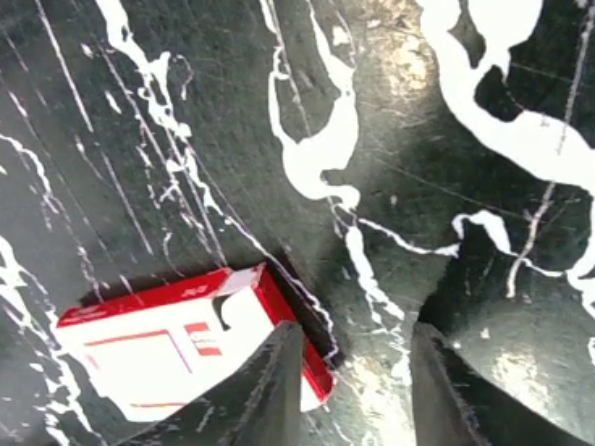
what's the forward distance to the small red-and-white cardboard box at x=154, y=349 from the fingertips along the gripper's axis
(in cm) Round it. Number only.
1
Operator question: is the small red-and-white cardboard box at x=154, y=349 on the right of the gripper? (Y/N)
N.
